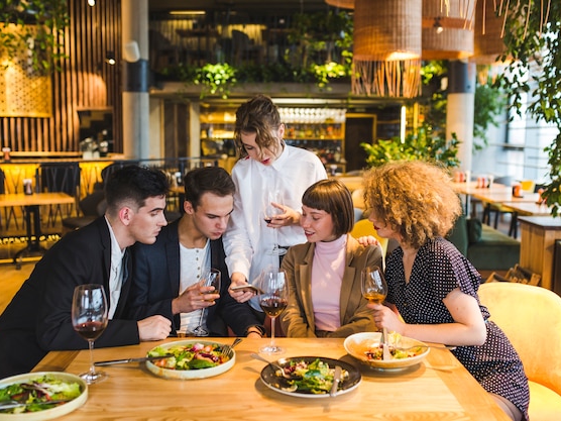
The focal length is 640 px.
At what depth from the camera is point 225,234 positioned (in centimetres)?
319

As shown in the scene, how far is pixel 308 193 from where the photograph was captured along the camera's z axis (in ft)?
9.26

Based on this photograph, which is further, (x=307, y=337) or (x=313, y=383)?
(x=307, y=337)

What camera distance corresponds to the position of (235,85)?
12515mm

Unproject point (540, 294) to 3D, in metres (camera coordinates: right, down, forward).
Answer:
(1.09, 0.35, 2.71)

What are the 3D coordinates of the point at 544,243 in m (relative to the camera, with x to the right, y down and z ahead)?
(2.01, 0.25, 4.89)

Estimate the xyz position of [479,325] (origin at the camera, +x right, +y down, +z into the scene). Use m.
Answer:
(0.71, 0.41, 2.28)

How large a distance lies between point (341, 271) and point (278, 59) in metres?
11.0

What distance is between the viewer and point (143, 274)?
2841mm

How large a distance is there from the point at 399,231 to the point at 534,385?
92cm

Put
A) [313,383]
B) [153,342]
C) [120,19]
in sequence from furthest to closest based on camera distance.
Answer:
[120,19] > [153,342] > [313,383]

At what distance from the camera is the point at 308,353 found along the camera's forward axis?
7.30 ft

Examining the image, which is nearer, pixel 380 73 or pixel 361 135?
pixel 380 73

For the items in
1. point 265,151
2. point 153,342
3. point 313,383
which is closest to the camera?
point 313,383

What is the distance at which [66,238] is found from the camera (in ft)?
8.02

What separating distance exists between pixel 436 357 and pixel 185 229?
1.28 metres

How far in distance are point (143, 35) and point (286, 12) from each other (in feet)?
15.3

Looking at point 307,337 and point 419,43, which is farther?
point 419,43

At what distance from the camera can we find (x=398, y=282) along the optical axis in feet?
8.50

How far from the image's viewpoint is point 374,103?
14071 mm

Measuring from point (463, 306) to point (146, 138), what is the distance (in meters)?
10.1

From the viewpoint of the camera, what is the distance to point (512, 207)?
7032 mm

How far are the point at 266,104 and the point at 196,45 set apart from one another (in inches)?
464
